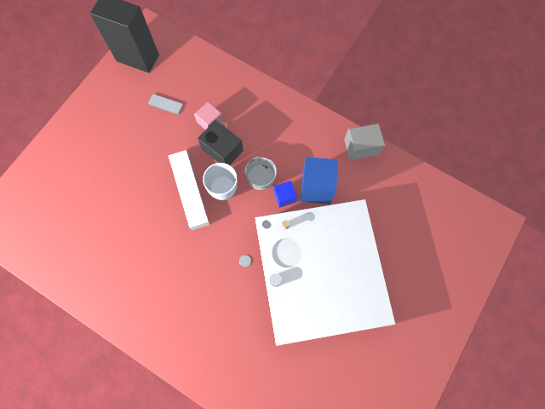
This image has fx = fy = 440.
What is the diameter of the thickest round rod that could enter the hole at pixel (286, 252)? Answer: 5 centimetres.
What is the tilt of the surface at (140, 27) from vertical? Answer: 0°.
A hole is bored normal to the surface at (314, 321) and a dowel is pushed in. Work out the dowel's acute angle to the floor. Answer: 90°.
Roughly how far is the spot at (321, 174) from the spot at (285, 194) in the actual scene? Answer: 7 centimetres.
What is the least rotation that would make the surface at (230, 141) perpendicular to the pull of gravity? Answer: 0°.
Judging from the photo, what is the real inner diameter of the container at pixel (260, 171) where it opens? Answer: 5 centimetres.
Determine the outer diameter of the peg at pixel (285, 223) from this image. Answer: 1 centimetre.
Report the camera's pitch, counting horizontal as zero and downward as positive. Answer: 73°.
